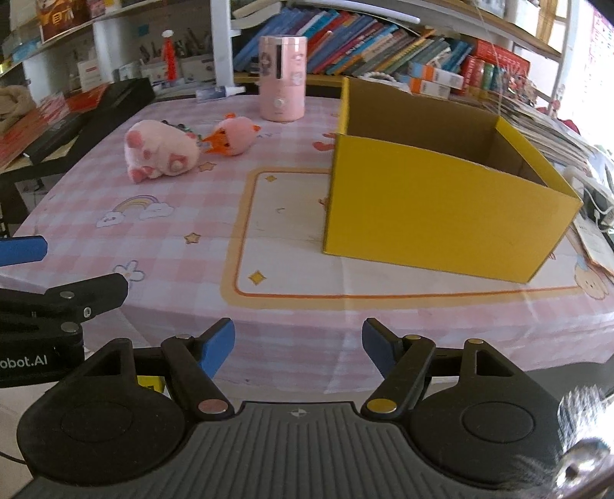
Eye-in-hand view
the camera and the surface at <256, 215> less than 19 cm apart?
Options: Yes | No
No
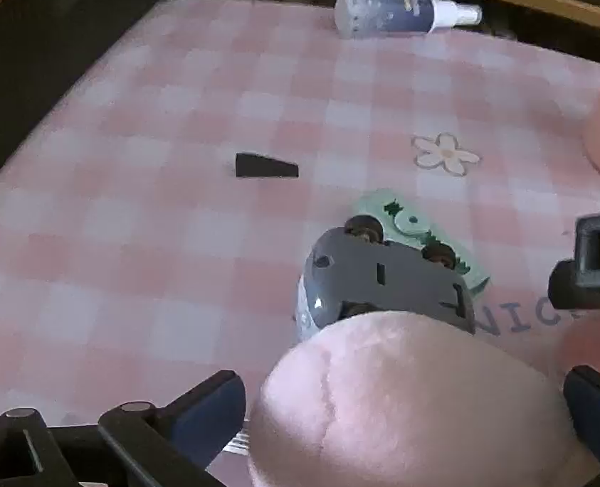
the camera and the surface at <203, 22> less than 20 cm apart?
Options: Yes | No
No
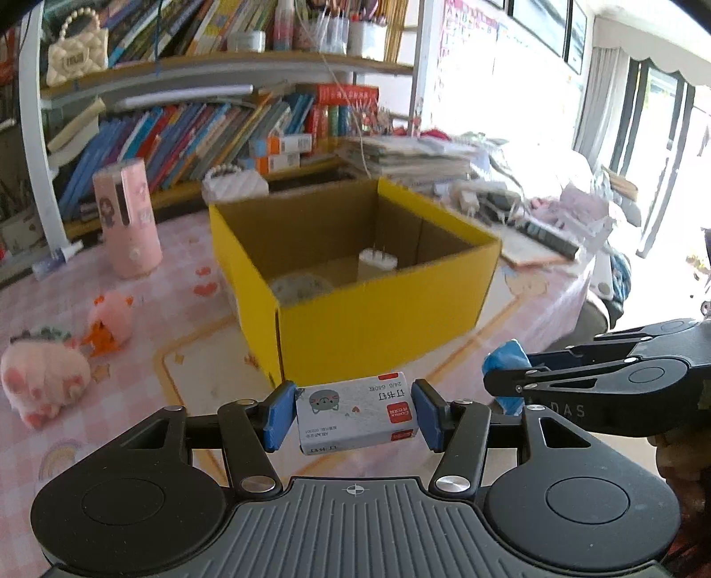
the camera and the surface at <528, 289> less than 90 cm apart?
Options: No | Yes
Yes
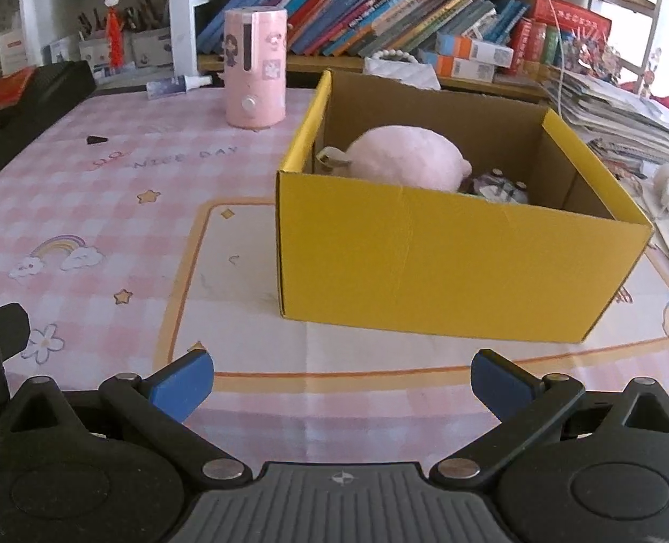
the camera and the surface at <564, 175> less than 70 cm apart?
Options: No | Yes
Yes
